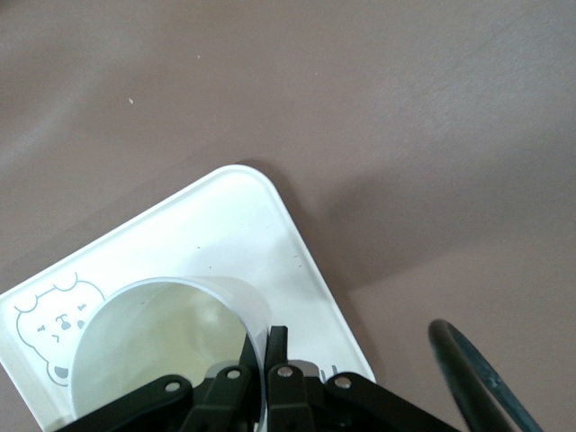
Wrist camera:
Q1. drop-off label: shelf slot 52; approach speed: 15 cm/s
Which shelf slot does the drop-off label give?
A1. The drop-off label gives shelf slot 52.

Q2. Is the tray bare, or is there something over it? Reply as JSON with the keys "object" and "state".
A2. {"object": "tray", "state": "something over it"}

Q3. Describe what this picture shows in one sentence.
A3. A black gripper has hold of a white cup over a white tray with a cartoon bear drawing, on a brownish surface, with a dark curved object at the lower right.

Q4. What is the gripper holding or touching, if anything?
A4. The rim of a white cup

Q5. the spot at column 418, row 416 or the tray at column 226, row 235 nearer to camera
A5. spot at column 418, row 416

